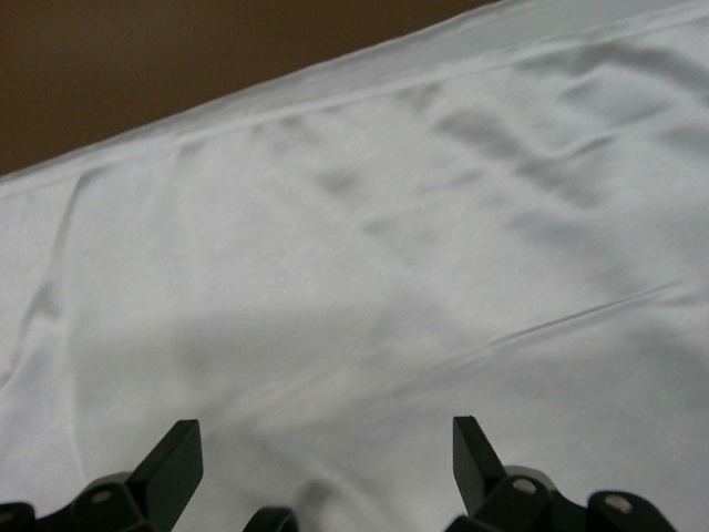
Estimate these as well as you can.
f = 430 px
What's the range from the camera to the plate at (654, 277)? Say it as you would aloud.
not in frame
From this vantage point, how far off is the surface at (253, 454)? Say it as you would aloud.
twenty-four centimetres
